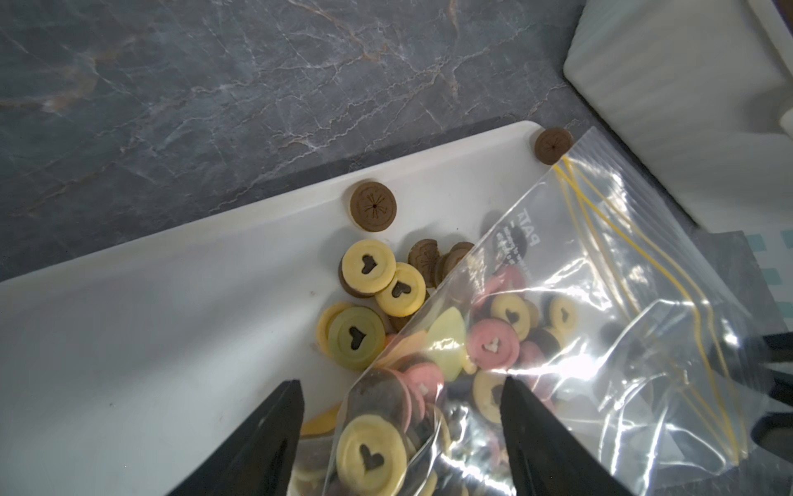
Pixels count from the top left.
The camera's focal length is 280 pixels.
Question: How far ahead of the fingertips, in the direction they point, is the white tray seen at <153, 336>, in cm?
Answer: 3.4 centimeters.

